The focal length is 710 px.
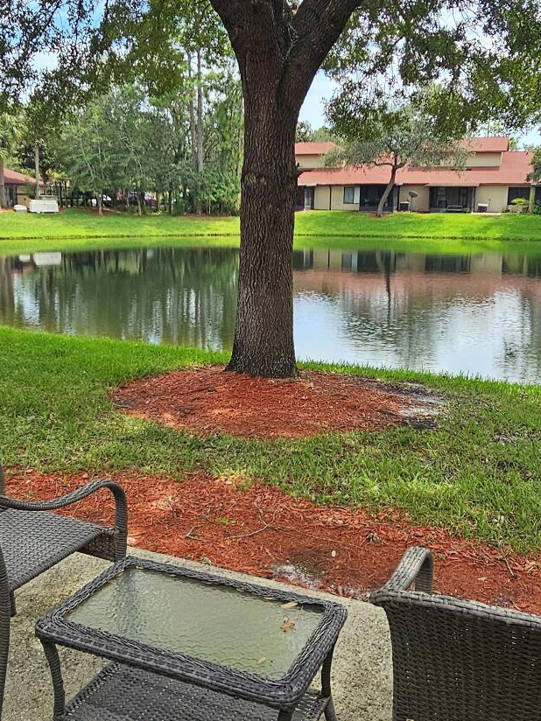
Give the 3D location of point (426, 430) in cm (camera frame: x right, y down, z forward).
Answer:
(135, 62, 608)

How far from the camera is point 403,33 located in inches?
371

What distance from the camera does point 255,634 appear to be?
7.44 ft

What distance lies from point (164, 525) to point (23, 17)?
7.05 m

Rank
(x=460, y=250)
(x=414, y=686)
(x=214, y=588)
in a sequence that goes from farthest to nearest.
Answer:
(x=460, y=250) > (x=214, y=588) > (x=414, y=686)

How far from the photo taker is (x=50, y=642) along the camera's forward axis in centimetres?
209

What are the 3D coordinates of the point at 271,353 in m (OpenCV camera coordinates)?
(0.01, -0.05, 7.40)

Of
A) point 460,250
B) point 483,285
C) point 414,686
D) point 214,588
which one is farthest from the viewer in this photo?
point 460,250

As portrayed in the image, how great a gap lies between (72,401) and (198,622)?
4.47m

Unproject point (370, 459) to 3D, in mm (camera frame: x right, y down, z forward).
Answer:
(751, 755, 5265)

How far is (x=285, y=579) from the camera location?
3.46 metres

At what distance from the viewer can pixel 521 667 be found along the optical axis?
1477 millimetres

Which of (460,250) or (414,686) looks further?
(460,250)

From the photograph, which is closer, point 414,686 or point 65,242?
point 414,686

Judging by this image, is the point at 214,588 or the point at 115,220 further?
the point at 115,220

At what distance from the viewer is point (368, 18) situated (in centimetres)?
993

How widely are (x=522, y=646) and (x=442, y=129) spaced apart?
9936 millimetres

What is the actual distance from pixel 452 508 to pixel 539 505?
576 millimetres

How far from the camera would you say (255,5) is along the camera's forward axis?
623 centimetres

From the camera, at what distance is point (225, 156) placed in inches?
2043

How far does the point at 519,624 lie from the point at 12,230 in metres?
43.8

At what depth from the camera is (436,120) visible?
33.8ft

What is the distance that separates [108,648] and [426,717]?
0.89m
